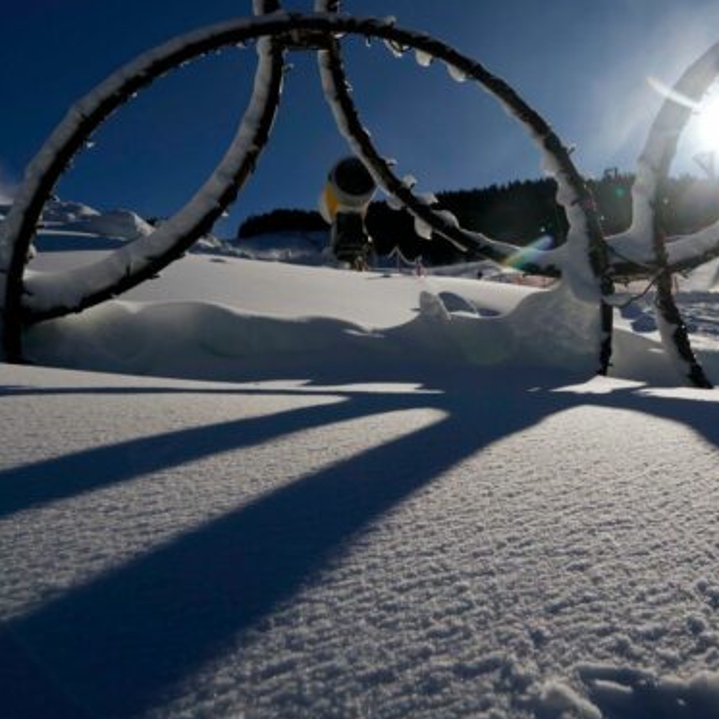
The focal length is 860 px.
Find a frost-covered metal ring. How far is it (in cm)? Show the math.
Position in the image: (193, 220)
Edges: (14, 203), (563, 145)
Apparent span = √((563 − 14)² + (203 − 145)²) = 552 px
Real span ≈ 192.2 cm
Depth = focal length × real span ÷ apparent span = 860 × 192.2 ÷ 552 = 299.4 cm
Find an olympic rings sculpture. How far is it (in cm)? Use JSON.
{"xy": [590, 247], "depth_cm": 314.1}
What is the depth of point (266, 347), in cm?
291.5
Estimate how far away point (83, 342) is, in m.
2.998
